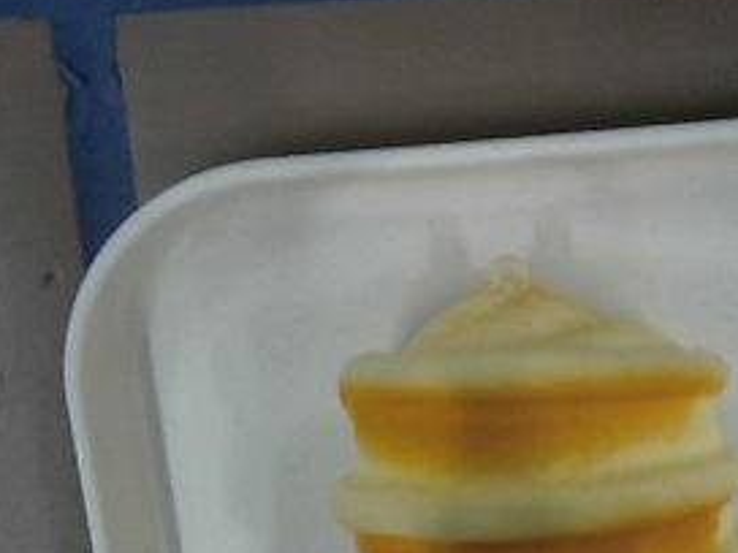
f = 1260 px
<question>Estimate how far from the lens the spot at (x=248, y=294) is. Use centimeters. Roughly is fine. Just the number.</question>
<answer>21</answer>
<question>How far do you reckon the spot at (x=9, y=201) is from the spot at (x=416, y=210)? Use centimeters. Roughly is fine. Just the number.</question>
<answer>7</answer>
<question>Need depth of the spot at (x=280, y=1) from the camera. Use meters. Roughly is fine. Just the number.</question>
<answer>0.20</answer>
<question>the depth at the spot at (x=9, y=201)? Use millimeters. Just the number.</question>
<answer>211</answer>
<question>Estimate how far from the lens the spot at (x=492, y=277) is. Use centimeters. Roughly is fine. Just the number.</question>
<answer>20</answer>
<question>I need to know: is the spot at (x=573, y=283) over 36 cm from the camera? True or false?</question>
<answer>false</answer>
